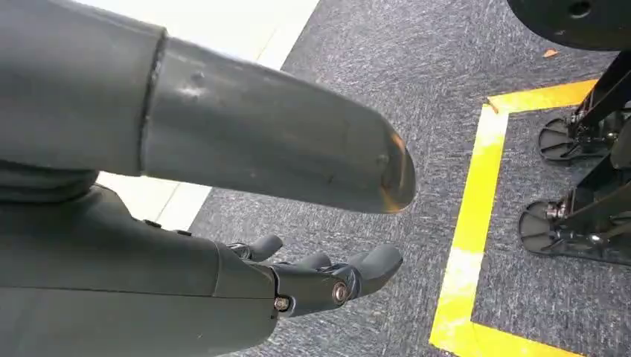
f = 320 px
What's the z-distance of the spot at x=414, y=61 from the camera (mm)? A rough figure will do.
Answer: The depth at the spot at x=414, y=61 is 905 mm.
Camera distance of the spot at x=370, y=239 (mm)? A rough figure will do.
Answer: From the look of it, the spot at x=370, y=239 is 696 mm from the camera.
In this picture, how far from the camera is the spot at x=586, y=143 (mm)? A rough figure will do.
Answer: Relative to the camera, the spot at x=586, y=143 sits at a depth of 506 mm.
